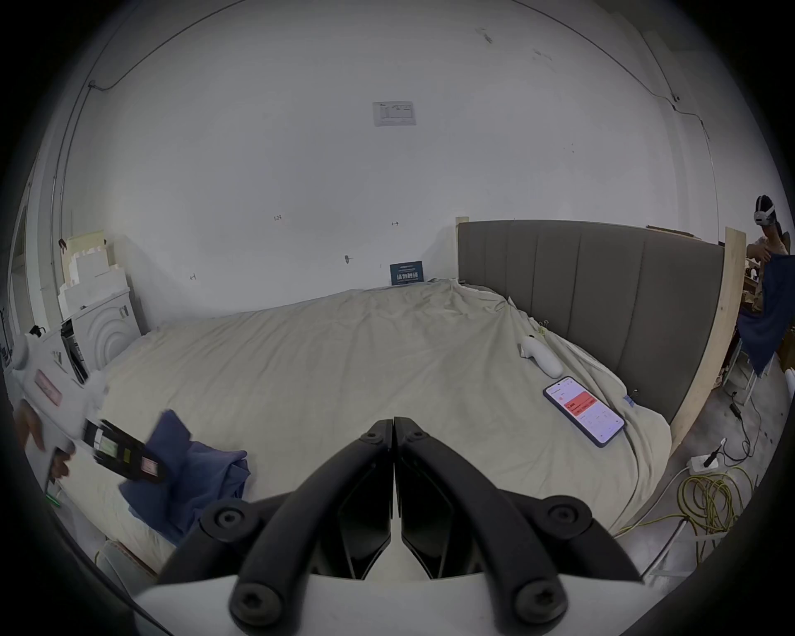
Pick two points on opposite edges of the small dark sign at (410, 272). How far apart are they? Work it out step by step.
Physical size ≈ 17.5 cm
Endpoints: (390, 275), (422, 271)
Apparent size = sqrt((422 - 390)^2 + (275 - 271)^2) = 32 px
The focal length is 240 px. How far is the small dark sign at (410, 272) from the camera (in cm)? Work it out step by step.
Depth = focal length * physical size / apparent size = 240 * 17.5 / 32 = 131.2 cm
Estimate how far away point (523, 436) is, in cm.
30.3
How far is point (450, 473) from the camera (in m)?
0.062
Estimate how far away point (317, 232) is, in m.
1.118
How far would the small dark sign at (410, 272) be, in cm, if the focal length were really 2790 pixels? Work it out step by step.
Depth = focal length * physical size / apparent size = 2790 * 17.5 / 32 = 1525.8 cm
